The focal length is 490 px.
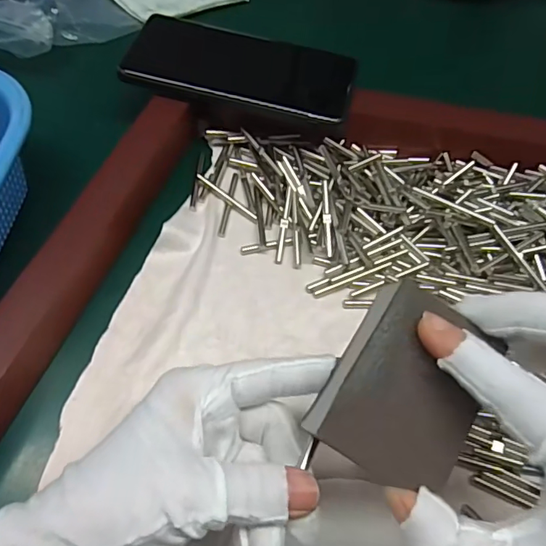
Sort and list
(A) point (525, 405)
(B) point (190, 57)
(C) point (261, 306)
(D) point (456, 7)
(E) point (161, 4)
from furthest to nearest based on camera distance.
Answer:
1. (D) point (456, 7)
2. (E) point (161, 4)
3. (B) point (190, 57)
4. (C) point (261, 306)
5. (A) point (525, 405)

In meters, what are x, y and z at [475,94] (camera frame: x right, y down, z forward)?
(0.210, -0.188, 0.532)

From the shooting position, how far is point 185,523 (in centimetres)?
17.0

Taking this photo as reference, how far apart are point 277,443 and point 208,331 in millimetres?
103

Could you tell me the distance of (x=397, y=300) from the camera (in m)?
0.194

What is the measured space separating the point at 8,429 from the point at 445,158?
0.328 meters

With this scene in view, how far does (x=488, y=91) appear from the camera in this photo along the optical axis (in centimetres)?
53.1

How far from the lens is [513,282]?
0.329 m

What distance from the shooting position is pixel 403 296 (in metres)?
0.194

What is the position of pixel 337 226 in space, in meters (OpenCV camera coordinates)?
(0.041, -0.031, 0.329)

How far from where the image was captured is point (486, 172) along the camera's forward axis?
357 millimetres

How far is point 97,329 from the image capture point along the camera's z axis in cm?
29.0

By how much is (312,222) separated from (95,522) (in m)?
0.221

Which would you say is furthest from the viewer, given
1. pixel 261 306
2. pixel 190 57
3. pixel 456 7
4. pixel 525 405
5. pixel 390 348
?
pixel 456 7

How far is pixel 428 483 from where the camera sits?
18.3cm

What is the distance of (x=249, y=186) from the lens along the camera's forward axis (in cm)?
35.1

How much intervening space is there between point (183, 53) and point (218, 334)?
0.205 meters

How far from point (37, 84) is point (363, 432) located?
1.316ft

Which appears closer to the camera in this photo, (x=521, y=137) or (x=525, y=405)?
(x=525, y=405)

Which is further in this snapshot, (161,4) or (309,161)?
(161,4)

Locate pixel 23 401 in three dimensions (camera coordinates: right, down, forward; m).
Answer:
(-0.136, 0.070, 0.262)

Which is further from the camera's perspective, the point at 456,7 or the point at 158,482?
the point at 456,7

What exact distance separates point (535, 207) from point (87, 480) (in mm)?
320
